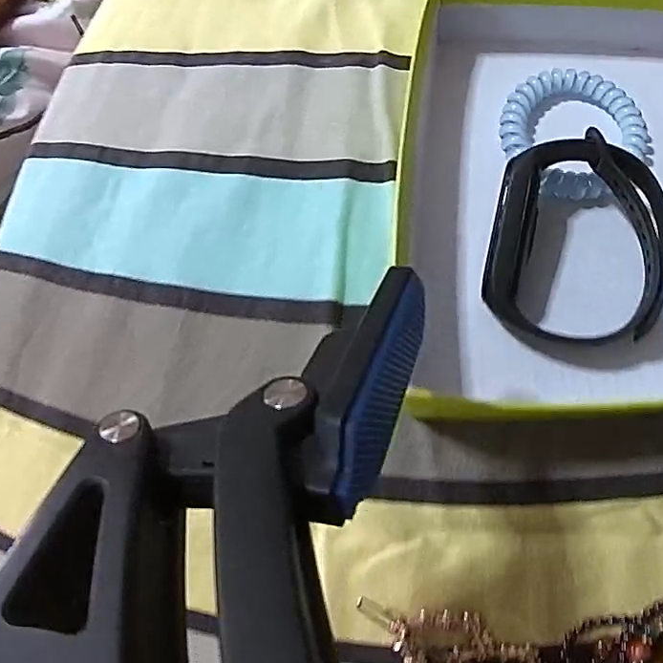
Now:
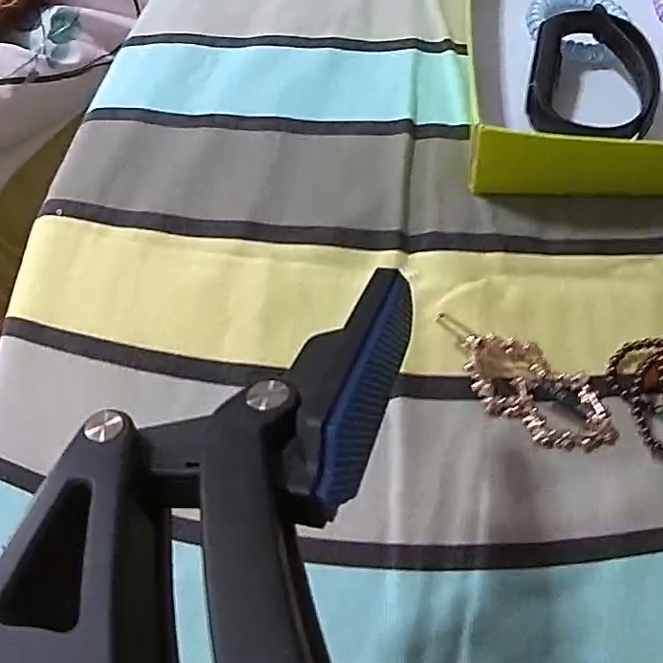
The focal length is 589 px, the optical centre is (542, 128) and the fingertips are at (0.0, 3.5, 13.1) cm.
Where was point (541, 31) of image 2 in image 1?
[510, 169]
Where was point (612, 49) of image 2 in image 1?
[611, 187]
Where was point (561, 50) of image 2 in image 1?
[539, 195]
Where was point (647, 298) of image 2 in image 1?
[623, 558]
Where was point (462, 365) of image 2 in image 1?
[390, 640]
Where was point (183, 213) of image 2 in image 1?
[86, 414]
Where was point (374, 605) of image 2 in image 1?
out of view
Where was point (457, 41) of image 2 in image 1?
[405, 161]
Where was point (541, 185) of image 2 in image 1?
[498, 418]
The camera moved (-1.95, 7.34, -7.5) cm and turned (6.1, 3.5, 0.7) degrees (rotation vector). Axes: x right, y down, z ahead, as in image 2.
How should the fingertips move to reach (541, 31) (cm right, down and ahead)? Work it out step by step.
In image 1: (510, 169)
Lens distortion: small
With the camera's turn undone = (510, 169) rotated by (-6.1, -3.5, -0.7) degrees = (474, 234)
Disparity in y = 234 - 31 = 203 px
Pixels from centre = 234 - 128 = 106 px
Depth = (focal length * move down - pixels from centre * move ahead) / disparity = (589 * 7.34 - 106 * (-7.5)) / 203 = (4323.26 - (-795)) / 203 = 5118.26 / 203 = 25.2 cm
Right of the camera = (x - centre x) * depth / focal length = (541 - 542) * 25.2 / 589 = 0.0 cm
Down from the camera = (y - centre y) * depth / focal length = (31 - 128) * 25.2 / 589 = -4.2 cm
From the fingertips = (right, down, depth) - fingertips = (0.0, -4.2, 25.2) - (0.0, 3.5, 13.1) = (0.0, -7.7, 12.1) cm
Would closing now pinch that exact spot? no
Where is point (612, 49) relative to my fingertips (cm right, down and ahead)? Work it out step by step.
In image 1: (611, 187)
Lens distortion: small
With the camera's turn undone = (611, 187) rotated by (-6.1, -3.5, -0.7) degrees = (577, 250)
Disparity in y = 250 - 49 = 201 px
Pixels from centre = 250 - 128 = 122 px
Depth = (focal length * move down - pixels from centre * move ahead) / disparity = (589 * 7.34 - 122 * (-7.5)) / 201 = (4323.26 - (-915)) / 201 = 5238.26 / 201 = 26.1 cm
Right of the camera = (x - centre x) * depth / focal length = (612 - 542) * 26.1 / 589 = 3.1 cm
Down from the camera = (y - centre y) * depth / focal length = (49 - 128) * 26.1 / 589 = -3.5 cm
From the fingertips = (right, down, depth) - fingertips = (3.1, -3.5, 26.1) - (0.0, 3.5, 13.1) = (3.1, -7.0, 13.0) cm
Would closing now pinch that exact spot? no
